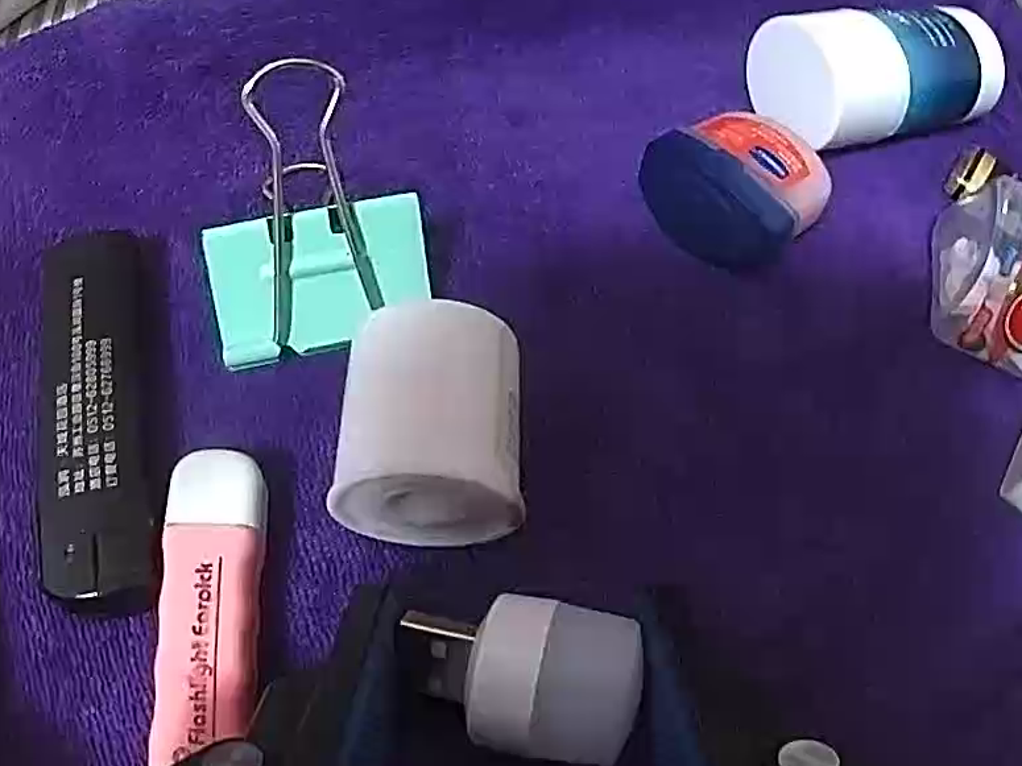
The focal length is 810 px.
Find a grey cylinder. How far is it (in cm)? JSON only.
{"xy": [427, 425], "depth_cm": 11.6}
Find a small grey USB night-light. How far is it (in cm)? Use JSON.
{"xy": [530, 675], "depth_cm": 10.4}
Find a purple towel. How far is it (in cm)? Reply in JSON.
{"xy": [662, 306], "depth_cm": 16.5}
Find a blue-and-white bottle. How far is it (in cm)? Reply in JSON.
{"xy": [873, 75], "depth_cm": 17.1}
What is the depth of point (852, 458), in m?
0.151
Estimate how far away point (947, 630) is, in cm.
13.4
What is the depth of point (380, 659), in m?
0.102
